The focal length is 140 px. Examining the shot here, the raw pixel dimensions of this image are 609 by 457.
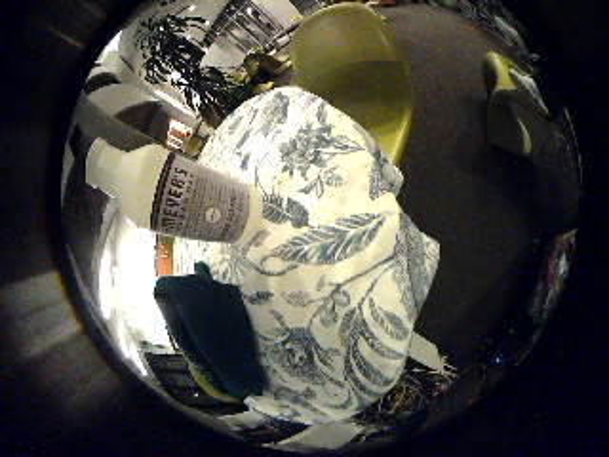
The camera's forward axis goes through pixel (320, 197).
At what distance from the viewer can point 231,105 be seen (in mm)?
1279

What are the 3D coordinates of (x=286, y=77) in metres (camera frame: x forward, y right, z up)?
(2.283, -0.693, 2.205)

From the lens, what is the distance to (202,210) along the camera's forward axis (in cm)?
10.2

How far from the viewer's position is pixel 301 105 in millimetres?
195

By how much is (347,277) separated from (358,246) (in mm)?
25

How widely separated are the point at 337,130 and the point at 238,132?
27.5cm

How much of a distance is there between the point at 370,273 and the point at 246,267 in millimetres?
150

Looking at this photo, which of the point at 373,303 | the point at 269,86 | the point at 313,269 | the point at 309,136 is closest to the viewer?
the point at 373,303

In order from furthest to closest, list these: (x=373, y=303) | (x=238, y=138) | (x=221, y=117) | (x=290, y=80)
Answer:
(x=290, y=80) → (x=221, y=117) → (x=238, y=138) → (x=373, y=303)

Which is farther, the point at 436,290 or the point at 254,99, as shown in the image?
the point at 436,290

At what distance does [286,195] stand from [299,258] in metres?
0.067

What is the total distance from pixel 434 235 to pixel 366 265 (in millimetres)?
855

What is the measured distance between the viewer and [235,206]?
131 millimetres

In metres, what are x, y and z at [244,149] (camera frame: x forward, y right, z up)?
(0.247, -0.148, 0.078)

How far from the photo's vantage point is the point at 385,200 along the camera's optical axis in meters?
0.102

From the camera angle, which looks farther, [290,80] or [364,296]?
[290,80]

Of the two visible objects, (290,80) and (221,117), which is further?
(290,80)

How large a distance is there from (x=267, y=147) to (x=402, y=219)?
0.198 meters

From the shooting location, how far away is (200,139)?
2511 millimetres

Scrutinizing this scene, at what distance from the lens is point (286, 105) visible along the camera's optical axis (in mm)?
219

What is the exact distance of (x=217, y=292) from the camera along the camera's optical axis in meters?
0.124

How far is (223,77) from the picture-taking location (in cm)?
109.2

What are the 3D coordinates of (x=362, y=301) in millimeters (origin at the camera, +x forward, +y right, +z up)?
(86, 29, -81)
